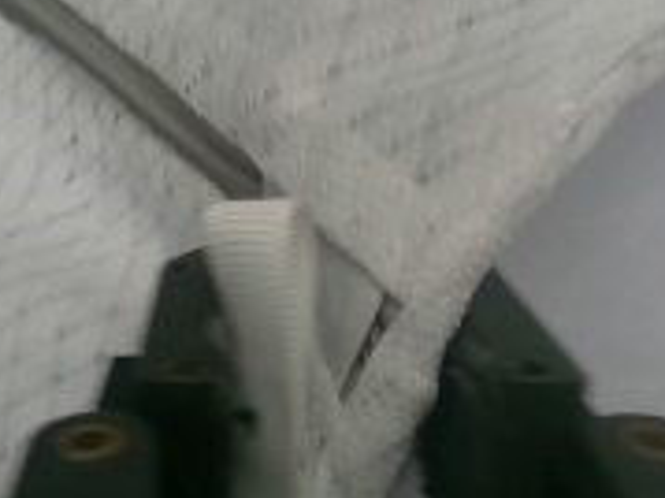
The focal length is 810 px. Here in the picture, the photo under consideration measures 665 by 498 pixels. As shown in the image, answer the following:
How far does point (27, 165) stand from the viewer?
0.474 ft

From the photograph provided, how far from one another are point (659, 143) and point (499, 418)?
0.08m

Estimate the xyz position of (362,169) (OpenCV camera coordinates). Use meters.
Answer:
(0.004, -0.011, 0.110)

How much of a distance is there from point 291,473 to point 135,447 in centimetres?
2.9

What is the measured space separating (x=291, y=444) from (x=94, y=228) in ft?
0.20

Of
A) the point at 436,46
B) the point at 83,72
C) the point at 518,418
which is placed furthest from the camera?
the point at 83,72

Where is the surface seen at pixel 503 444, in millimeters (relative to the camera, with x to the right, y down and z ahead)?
(15, 18, 74)

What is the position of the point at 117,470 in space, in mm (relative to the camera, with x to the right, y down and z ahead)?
(-18, 19, 66)

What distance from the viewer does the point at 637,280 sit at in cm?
12.8

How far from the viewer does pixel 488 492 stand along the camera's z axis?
7.5 cm

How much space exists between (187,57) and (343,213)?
4.9cm

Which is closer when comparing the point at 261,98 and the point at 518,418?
the point at 518,418

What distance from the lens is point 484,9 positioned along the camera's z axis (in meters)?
0.12

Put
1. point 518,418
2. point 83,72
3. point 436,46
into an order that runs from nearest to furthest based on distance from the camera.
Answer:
point 518,418, point 436,46, point 83,72

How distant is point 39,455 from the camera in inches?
2.64

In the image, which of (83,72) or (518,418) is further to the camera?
(83,72)

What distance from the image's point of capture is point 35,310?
0.430ft

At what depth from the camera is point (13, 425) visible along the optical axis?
12.3 cm

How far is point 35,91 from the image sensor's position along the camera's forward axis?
150mm

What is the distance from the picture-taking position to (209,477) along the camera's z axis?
76mm

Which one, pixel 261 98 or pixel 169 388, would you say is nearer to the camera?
pixel 169 388

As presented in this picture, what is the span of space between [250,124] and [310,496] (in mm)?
58
